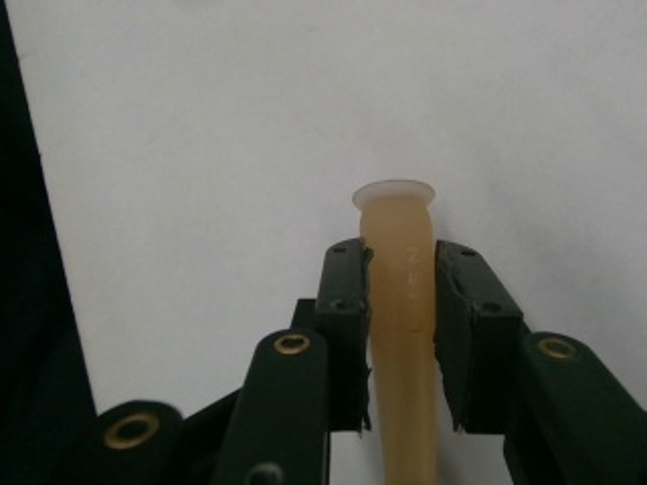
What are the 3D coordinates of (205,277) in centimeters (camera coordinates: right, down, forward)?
(-3.5, 1.1, 13.4)

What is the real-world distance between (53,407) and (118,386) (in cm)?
10.3

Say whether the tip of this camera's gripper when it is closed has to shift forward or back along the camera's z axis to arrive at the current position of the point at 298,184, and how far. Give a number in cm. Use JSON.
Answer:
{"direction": "forward", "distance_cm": 2.9}

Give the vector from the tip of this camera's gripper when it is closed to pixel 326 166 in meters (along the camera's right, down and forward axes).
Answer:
(-0.016, -0.031, 0.030)

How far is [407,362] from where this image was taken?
8.6 cm

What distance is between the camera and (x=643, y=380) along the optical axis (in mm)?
103

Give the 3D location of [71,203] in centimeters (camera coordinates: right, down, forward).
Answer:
(-8.4, -1.3, 15.3)

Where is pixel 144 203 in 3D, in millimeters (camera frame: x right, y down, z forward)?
(-58, -13, 148)

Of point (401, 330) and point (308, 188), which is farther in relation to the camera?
point (308, 188)

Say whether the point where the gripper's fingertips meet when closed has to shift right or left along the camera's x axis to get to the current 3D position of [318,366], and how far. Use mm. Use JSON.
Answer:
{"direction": "left", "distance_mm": 18}

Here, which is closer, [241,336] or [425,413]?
[425,413]

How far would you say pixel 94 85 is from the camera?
0.17 m

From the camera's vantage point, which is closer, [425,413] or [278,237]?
[425,413]

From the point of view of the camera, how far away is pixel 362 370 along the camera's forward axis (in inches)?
2.85

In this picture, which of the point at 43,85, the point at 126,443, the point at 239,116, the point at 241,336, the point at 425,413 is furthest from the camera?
the point at 43,85

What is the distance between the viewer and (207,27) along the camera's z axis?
6.85 inches

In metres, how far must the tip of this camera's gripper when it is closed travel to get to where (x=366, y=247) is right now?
0.02

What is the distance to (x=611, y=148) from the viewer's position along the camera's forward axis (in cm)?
12.7

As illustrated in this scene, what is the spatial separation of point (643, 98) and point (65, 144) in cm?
19.6

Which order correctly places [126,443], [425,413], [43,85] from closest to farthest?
[126,443] < [425,413] < [43,85]

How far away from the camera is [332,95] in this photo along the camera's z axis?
151mm

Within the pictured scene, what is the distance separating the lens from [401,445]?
0.08 m

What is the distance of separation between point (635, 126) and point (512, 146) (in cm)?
3.8

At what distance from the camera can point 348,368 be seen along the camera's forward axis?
7.2cm

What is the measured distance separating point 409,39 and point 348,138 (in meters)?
0.05

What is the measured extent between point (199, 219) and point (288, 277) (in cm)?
3.6

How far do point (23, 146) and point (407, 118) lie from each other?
0.22m
